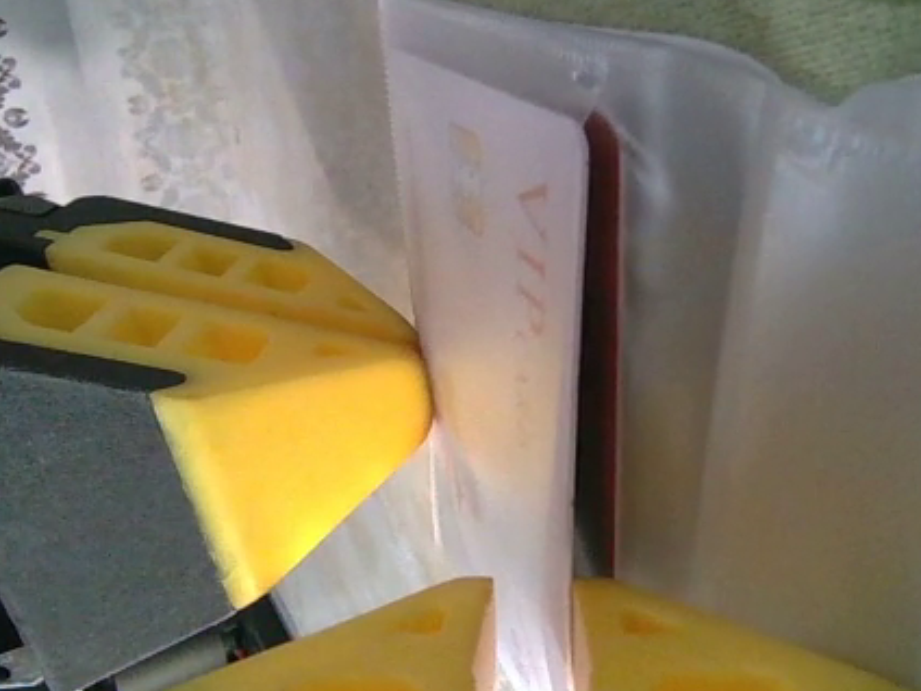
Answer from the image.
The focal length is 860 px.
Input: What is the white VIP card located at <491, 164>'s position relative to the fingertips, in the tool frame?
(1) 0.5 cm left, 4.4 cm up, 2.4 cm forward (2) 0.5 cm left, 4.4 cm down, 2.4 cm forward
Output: 1
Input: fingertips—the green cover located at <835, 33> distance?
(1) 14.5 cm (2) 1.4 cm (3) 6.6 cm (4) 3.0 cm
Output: 3
